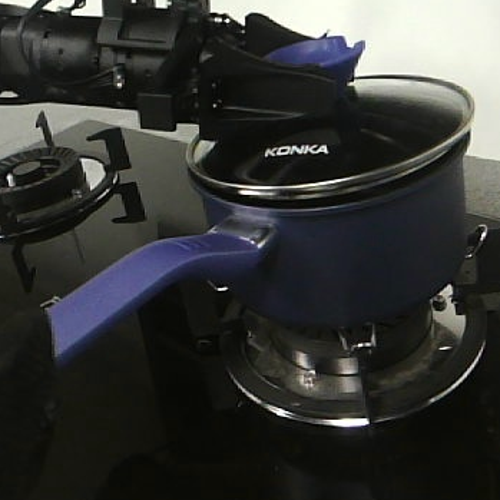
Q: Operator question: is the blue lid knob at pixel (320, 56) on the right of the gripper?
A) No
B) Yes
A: B
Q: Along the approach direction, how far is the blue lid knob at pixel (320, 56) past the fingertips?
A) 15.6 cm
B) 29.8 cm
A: B
